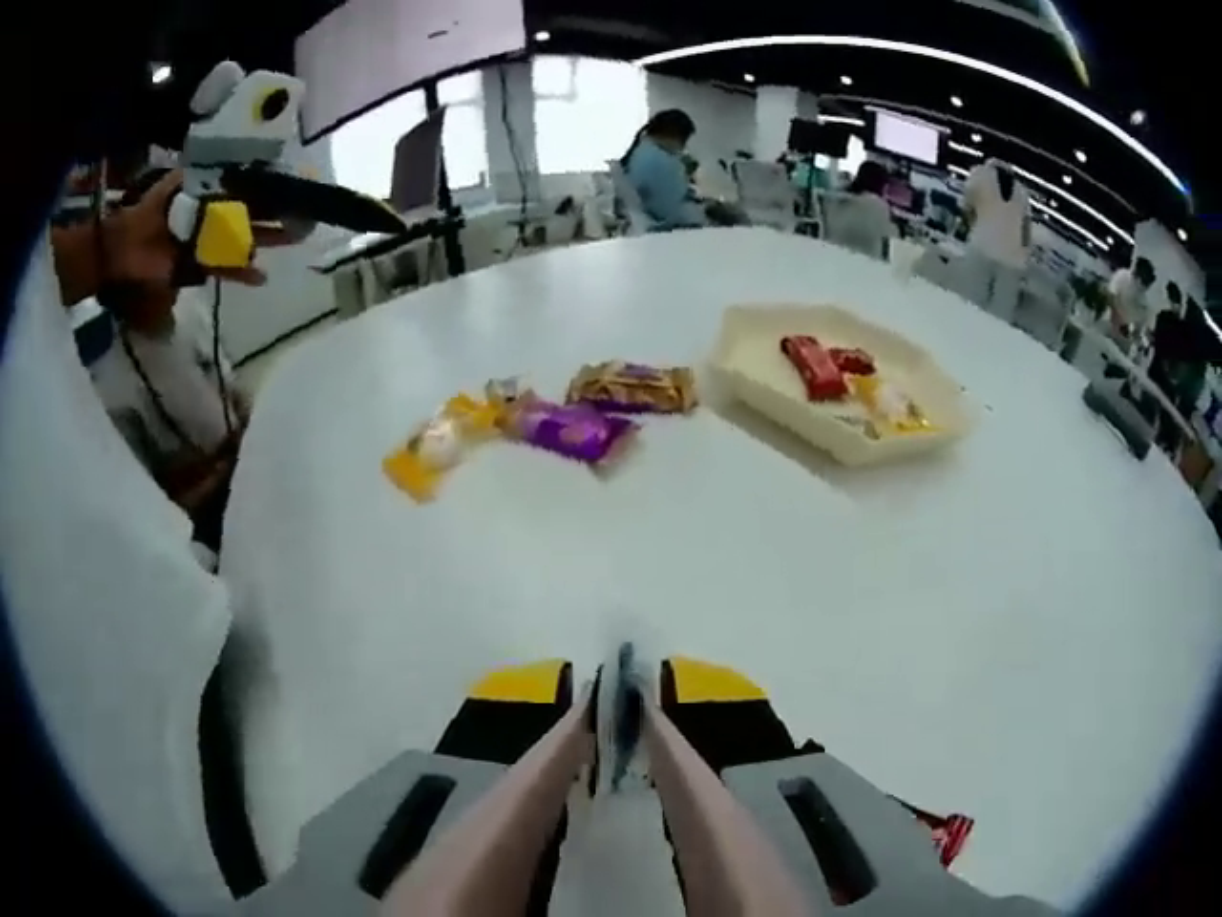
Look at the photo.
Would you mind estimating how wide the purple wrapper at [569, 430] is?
3.0 cm

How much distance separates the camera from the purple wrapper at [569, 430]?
22.3 cm

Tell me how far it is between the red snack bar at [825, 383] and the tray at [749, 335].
9.1 cm

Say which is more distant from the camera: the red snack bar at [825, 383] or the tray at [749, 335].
The tray

